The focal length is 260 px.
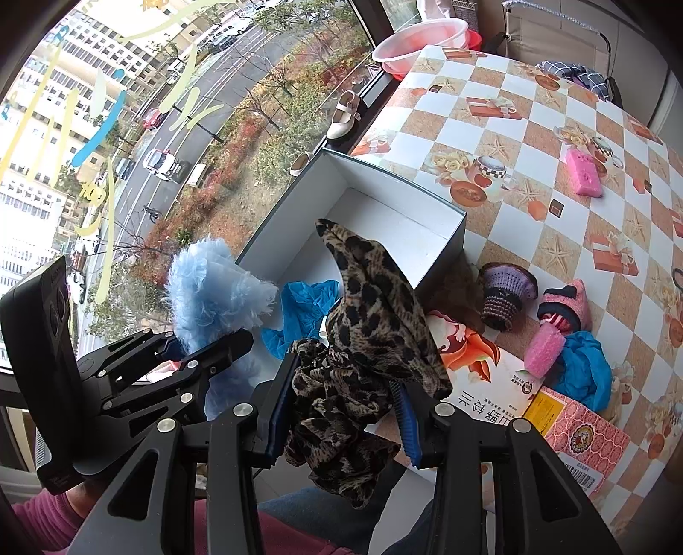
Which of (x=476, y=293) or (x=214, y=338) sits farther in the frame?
(x=476, y=293)

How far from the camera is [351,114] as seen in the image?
2.708 feet

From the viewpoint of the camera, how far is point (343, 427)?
3.66 inches

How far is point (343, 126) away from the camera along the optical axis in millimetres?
844

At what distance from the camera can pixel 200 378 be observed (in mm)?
126

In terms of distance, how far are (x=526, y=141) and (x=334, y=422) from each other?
45.0 centimetres

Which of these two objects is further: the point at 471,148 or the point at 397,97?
the point at 397,97

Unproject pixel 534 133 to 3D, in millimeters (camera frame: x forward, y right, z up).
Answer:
(282, 305, 255)

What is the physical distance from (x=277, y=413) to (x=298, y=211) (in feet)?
1.02

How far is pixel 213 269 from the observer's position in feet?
0.47

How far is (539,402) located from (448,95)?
1.606 ft

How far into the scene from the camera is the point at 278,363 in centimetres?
36.3

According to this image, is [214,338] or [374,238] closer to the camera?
[214,338]

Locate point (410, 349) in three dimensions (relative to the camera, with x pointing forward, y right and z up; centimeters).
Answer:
(9.6, 2.5, -2.2)

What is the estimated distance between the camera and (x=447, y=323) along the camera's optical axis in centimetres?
24.4

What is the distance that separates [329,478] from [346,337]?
6.2cm

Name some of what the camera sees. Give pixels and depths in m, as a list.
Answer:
- checked table [534,128]: 0.282 m

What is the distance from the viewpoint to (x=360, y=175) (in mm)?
316
